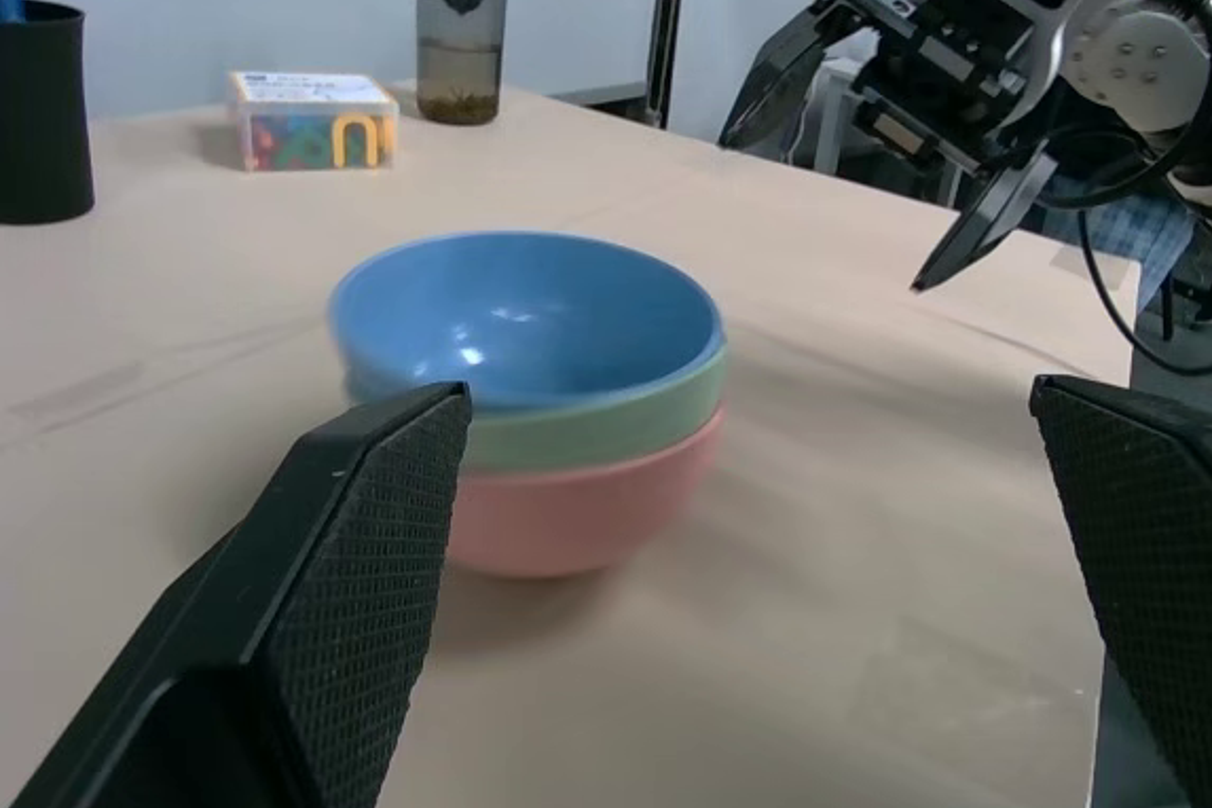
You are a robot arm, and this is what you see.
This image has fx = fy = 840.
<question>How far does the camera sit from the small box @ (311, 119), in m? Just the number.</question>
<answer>0.636</answer>
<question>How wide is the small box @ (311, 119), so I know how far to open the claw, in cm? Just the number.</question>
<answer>11.5</answer>
